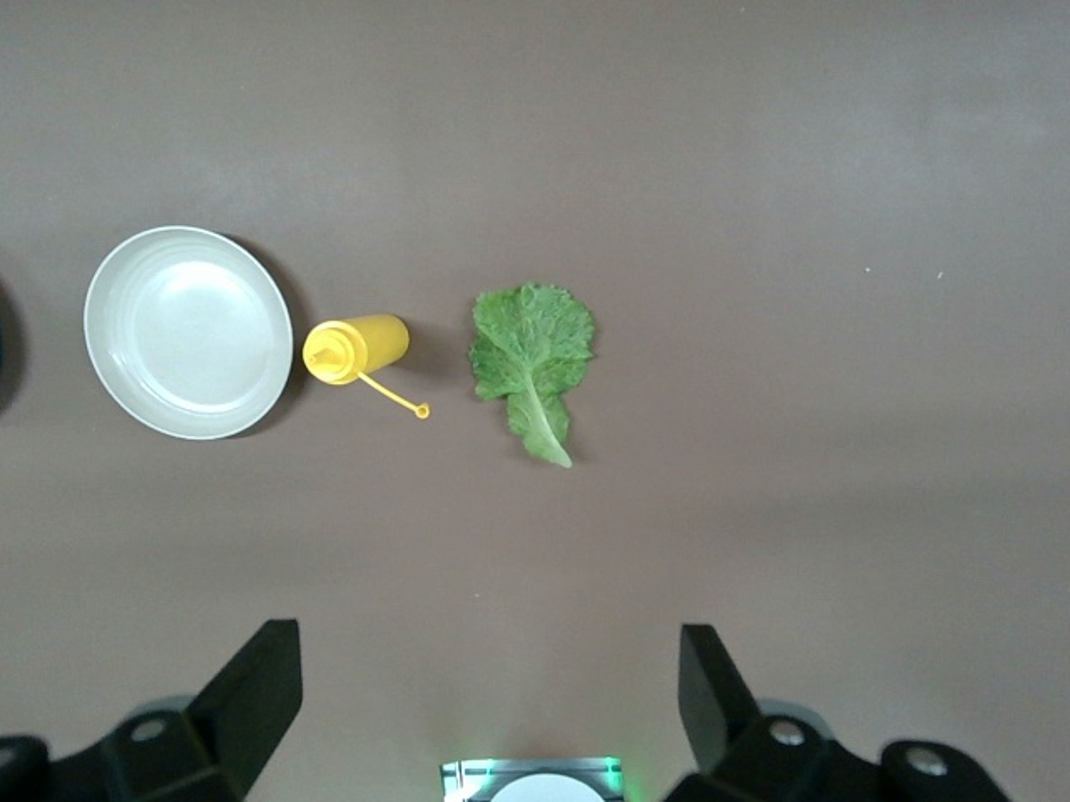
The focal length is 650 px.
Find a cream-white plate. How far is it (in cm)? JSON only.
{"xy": [188, 318], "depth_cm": 61.5}
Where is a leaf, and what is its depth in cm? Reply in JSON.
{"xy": [529, 355], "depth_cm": 58.9}
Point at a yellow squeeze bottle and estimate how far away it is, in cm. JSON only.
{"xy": [351, 350], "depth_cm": 47.1}
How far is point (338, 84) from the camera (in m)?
0.571
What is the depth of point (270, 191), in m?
0.593
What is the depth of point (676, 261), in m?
0.589
